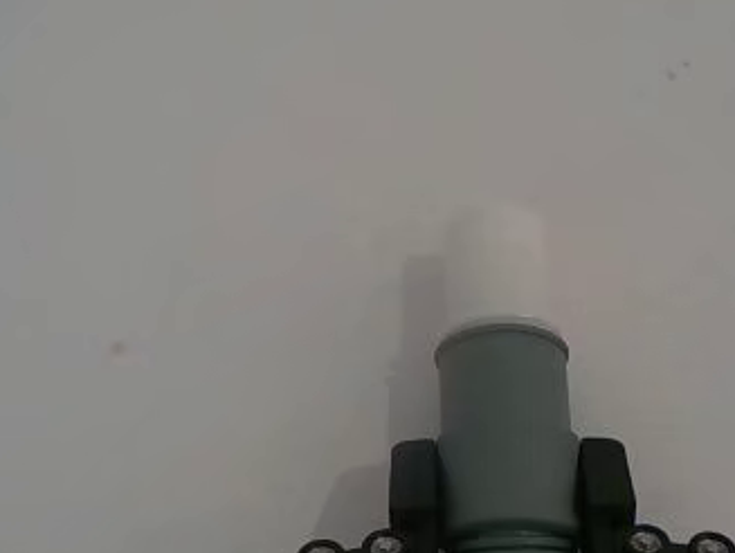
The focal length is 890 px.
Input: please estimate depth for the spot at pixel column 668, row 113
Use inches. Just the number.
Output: 7.8
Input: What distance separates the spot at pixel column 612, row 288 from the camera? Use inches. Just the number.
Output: 6.9
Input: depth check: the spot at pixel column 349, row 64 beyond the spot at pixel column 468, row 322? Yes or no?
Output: yes
